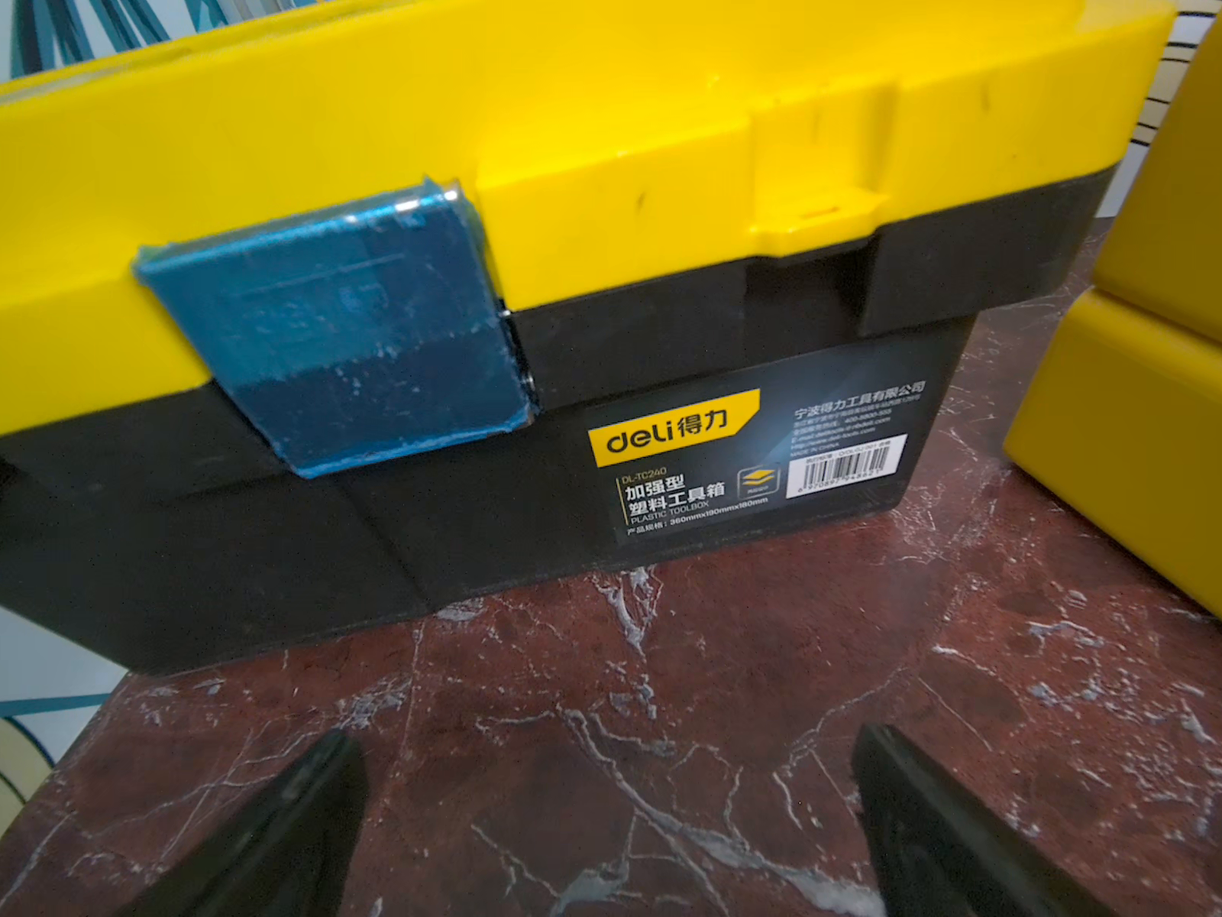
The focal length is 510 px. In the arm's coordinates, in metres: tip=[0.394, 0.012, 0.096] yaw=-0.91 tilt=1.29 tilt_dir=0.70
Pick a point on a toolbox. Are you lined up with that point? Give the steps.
Toolbox: pixel (372, 310)
Where the gripper would land if lowered straight down: (644, 857)
Offset right in the image ≈ -0.043 m
Offset up in the image ≈ 0.062 m
Image right, in the arm's axes = (cos(yaw), sin(yaw)) = (cos(-0.91), sin(-0.91)) = (0.614, -0.790)
Image up, in the arm's axes = (-sin(yaw), cos(yaw)) = (0.790, 0.614)
Move = offset right × image right + offset up × image up = -0.043 × (0.614, -0.790) + 0.062 × (0.790, 0.614) = (0.023, 0.072) m
New position = tip + move = (0.394, 0.012) + (0.023, 0.072) = (0.417, 0.084) m
Length of the move = √(0.023² + 0.072²) = 0.076 m
Lined up (within 0.02 m)? 0.076 ≥ 0.02, so no
